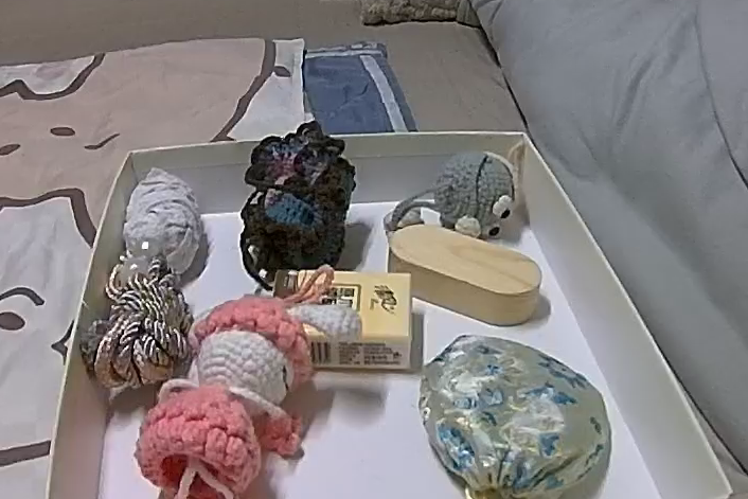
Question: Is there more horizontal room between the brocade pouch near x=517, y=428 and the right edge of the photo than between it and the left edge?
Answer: no

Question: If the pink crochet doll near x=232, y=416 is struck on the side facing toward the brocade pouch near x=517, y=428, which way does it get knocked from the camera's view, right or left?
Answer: left

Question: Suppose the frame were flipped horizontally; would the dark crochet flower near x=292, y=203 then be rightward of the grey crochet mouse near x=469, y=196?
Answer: yes

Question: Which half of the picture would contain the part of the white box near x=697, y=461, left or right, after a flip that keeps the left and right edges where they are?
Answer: right

